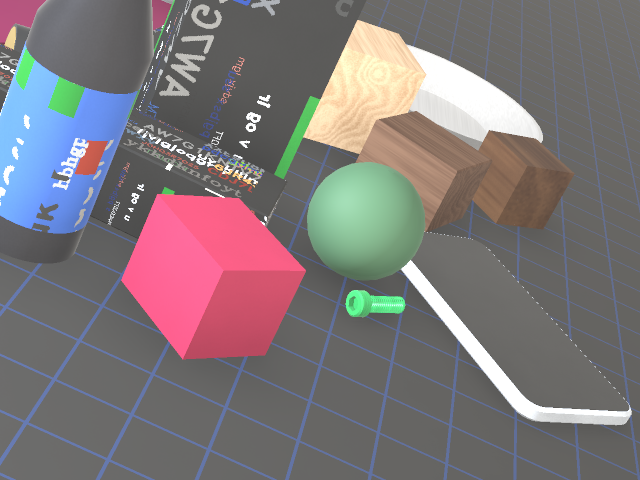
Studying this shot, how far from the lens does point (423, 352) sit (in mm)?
633

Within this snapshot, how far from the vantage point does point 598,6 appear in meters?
1.494

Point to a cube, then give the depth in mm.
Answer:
(520,181), 799 mm

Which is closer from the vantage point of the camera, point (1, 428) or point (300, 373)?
point (1, 428)

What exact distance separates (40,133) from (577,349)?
298mm

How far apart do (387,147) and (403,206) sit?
0.122m

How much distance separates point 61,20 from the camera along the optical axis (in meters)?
0.518

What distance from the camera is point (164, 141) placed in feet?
2.027

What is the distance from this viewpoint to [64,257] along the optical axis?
22.35 inches

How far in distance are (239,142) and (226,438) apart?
0.606 feet

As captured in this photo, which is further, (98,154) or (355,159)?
(355,159)

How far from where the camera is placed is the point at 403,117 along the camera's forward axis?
2.543ft

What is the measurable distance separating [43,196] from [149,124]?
96 mm

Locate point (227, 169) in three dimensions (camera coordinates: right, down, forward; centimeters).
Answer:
(-4.2, -3.2, 62.0)

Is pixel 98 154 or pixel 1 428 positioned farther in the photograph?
pixel 98 154

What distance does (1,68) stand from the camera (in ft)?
2.007

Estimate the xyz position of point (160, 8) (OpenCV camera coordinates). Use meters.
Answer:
(-0.101, -0.146, 0.869)

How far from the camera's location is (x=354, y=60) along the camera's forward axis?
0.781 metres
